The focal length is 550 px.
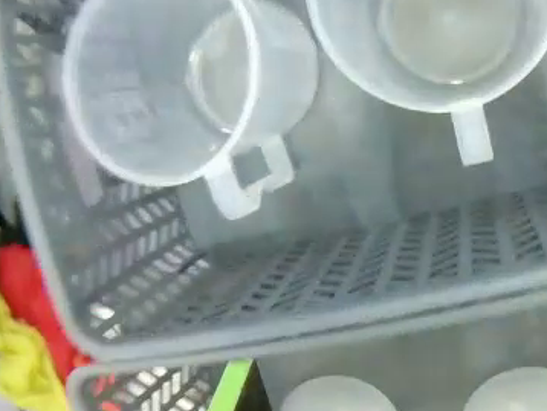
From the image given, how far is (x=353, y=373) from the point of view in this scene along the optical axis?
35.0 cm

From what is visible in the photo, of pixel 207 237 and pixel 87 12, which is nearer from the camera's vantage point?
pixel 87 12

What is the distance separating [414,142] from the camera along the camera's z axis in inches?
11.96

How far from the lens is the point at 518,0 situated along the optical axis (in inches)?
10.53

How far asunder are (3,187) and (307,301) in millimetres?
1348

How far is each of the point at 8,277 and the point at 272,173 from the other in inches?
50.62

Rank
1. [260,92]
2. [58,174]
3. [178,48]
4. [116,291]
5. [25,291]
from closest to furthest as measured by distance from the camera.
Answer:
[260,92] < [58,174] < [116,291] < [178,48] < [25,291]

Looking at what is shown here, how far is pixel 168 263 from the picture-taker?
1.099ft

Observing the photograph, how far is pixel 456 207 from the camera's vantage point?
30.2cm

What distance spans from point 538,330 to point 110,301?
248mm

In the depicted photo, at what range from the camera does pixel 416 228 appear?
0.945ft

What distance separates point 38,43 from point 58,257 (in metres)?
0.111

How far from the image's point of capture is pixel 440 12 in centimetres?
28.4

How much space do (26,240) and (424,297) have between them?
138.8 cm

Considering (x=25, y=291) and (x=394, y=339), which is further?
(x=25, y=291)

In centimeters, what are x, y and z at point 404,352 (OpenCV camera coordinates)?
(8.1, 9.3, 33.5)

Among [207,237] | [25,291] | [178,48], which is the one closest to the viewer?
[178,48]

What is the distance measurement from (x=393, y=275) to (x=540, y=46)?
0.363ft

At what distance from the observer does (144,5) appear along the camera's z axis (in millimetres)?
248

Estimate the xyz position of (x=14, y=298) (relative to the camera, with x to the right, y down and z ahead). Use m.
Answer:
(-0.690, 0.240, 1.347)

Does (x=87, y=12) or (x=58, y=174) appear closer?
(x=87, y=12)

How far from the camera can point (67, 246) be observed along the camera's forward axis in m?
0.266

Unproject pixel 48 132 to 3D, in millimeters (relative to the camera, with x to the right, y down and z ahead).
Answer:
(-116, -37, 267)
